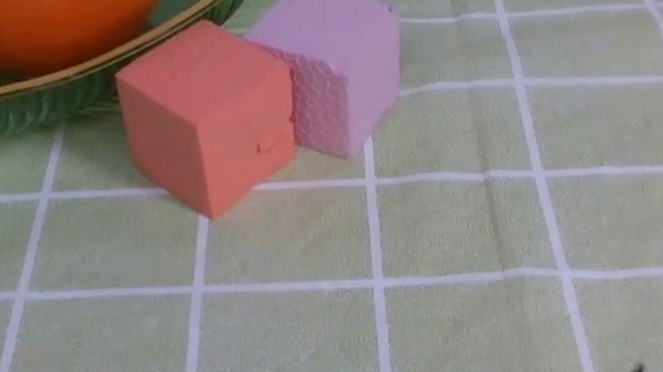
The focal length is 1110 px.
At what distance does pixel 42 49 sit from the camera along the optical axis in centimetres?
32.9

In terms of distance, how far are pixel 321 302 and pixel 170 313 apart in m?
0.039

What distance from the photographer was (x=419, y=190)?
12.46 inches

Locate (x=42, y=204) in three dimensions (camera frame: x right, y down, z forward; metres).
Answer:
(-0.084, 0.006, 0.318)

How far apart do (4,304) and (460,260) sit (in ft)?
0.400

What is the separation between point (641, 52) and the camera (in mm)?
358

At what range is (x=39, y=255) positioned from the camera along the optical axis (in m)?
0.304

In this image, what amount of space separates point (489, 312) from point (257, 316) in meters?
0.058

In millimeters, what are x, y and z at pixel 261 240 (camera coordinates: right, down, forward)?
(-19, 15, 305)

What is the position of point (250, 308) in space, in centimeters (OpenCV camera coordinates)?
(-2.1, 3.2, 28.7)

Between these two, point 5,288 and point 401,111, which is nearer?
point 5,288

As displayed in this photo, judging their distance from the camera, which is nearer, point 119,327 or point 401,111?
point 119,327

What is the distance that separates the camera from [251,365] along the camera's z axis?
0.273 metres

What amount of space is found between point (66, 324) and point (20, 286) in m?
0.021

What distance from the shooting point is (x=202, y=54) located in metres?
0.310

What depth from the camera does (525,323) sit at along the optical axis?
0.919ft

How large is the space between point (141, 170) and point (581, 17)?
15.4 cm

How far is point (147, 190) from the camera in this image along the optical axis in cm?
32.1

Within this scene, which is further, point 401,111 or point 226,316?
point 401,111

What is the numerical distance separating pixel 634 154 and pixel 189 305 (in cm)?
13.4

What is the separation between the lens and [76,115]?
347mm
